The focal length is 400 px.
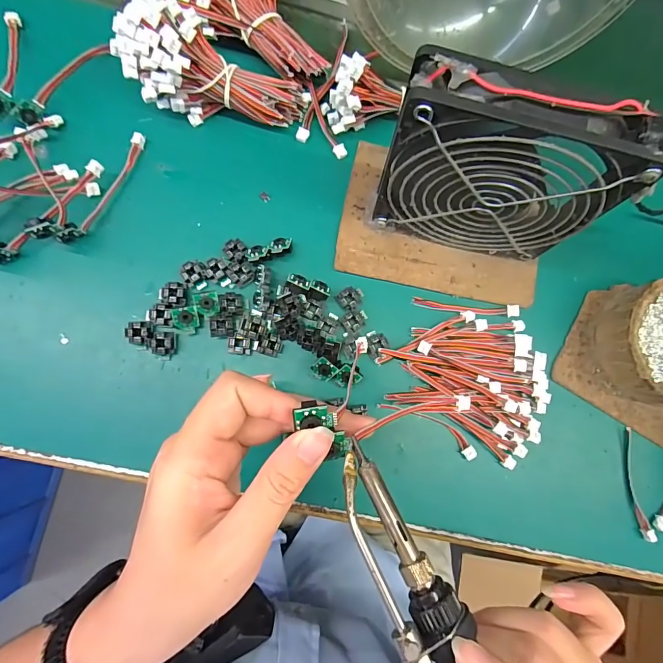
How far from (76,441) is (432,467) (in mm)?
227

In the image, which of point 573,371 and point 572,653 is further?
point 573,371

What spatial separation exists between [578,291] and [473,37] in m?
0.192

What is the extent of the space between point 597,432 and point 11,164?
17.69 inches

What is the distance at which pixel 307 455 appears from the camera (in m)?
0.157

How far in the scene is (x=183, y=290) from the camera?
26.6 centimetres

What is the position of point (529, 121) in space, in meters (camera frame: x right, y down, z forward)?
(0.083, -0.087, 0.162)

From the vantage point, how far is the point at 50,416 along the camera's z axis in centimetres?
25.9

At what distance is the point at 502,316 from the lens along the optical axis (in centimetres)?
27.1

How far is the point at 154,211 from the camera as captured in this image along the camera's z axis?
0.922ft

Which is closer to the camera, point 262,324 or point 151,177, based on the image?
point 262,324

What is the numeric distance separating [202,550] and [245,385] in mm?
62

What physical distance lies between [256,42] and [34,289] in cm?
21.8

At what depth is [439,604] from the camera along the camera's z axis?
0.146 meters

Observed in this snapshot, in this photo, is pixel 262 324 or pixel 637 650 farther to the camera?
pixel 637 650

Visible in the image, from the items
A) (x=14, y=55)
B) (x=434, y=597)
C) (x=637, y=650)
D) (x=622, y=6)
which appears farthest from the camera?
(x=637, y=650)

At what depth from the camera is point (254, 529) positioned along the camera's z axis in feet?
0.493

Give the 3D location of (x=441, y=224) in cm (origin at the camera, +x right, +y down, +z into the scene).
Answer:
(7.2, -6.9, 25.3)

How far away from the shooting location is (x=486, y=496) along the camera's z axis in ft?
0.836

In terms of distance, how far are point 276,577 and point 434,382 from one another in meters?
0.212

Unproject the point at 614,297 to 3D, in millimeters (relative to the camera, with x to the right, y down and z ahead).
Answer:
(206, -24, 271)

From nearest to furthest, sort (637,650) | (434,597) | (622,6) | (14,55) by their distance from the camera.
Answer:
1. (434,597)
2. (622,6)
3. (14,55)
4. (637,650)

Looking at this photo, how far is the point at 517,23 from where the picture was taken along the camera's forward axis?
0.264 meters
